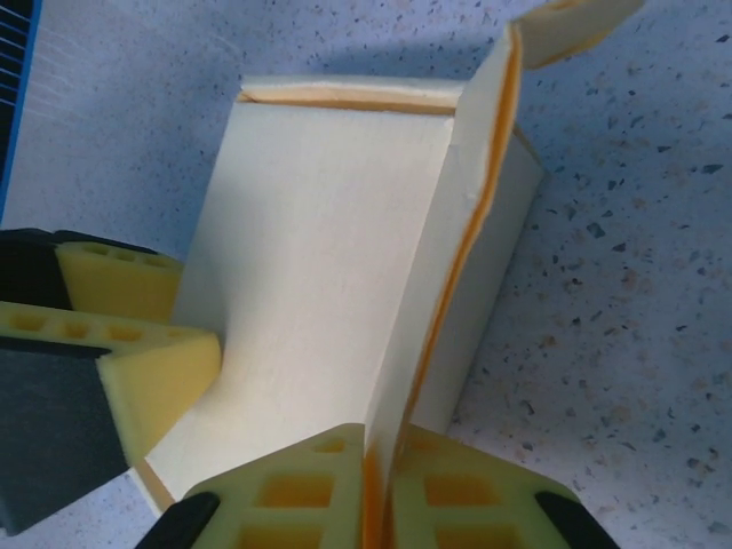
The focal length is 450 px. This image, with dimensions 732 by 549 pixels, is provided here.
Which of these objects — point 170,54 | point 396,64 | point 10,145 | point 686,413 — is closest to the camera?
point 686,413

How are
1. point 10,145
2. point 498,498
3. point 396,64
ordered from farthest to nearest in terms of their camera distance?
point 10,145 > point 396,64 > point 498,498

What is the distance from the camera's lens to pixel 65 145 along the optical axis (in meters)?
0.400

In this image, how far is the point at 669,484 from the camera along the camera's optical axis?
4.07 inches

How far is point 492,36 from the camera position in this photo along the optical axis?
14.7 centimetres

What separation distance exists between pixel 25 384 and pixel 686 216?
166 millimetres

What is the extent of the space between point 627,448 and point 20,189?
587mm

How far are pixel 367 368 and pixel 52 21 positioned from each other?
1.925 feet

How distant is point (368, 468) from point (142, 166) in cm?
28.5

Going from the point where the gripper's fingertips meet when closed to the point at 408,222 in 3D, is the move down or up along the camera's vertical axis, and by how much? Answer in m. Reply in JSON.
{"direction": "up", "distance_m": 0.048}

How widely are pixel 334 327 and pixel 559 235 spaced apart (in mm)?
68

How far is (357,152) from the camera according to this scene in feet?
0.404

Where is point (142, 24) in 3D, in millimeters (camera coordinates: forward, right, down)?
(327, -166, -188)

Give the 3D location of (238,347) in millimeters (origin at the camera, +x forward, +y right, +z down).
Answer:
(144, -42, 22)

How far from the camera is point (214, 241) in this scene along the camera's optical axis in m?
0.159

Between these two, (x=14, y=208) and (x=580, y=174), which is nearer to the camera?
(x=580, y=174)

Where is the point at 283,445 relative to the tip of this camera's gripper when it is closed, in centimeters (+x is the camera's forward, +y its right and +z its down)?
(3.4, -2.5, 1.3)

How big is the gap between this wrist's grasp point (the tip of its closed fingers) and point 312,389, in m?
0.034

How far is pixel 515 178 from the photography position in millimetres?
118

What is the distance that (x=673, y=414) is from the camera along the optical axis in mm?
105

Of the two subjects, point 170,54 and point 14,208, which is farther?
point 14,208

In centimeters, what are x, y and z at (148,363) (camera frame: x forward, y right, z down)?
(12.1, -6.0, 2.3)

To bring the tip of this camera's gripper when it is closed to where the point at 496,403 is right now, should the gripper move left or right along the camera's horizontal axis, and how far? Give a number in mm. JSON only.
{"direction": "right", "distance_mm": 36}

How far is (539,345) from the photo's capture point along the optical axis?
4.94 inches

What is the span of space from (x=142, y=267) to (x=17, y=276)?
0.042m

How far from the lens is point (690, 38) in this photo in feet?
0.368
